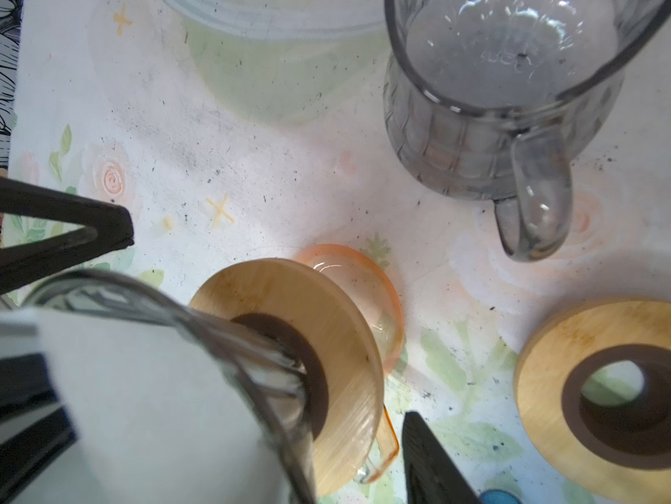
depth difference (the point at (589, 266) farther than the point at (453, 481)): 9.4 centimeters
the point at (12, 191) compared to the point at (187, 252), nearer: the point at (12, 191)
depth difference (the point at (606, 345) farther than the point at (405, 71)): 3.9 centimeters
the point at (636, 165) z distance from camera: 14.3 centimeters
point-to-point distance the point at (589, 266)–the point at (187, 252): 30.1 centimeters
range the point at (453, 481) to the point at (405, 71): 10.7 centimeters
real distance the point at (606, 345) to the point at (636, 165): 8.8 centimeters
